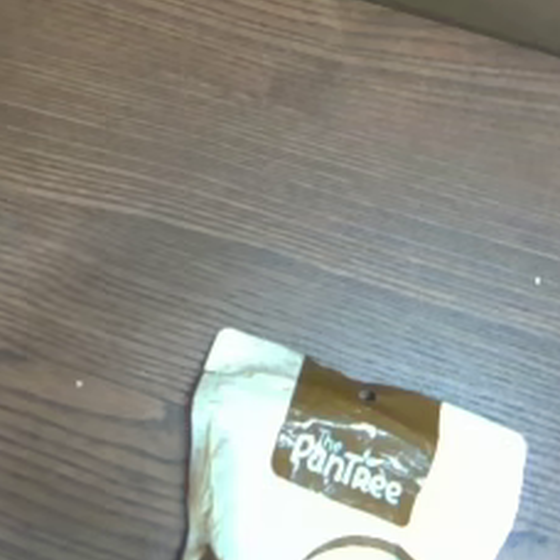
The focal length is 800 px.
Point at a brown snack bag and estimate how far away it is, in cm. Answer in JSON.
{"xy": [357, 480], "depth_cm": 35.6}
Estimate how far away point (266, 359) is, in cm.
39.2
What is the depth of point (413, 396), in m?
0.39
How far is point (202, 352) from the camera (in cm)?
39.9
